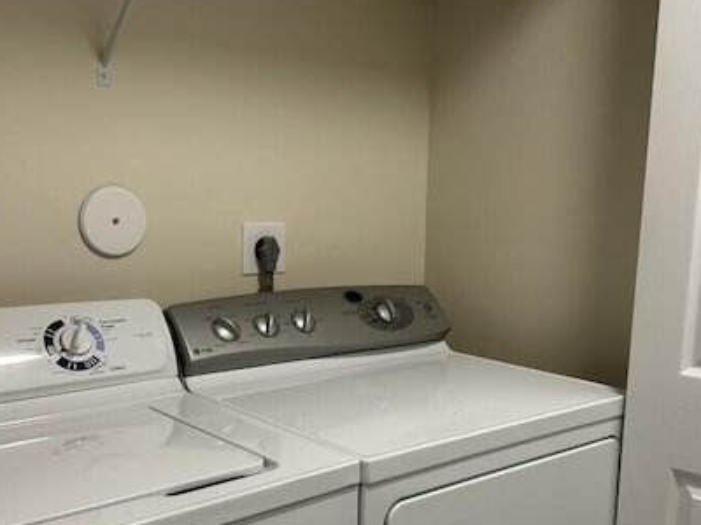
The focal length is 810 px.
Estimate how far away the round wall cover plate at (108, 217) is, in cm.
158.0
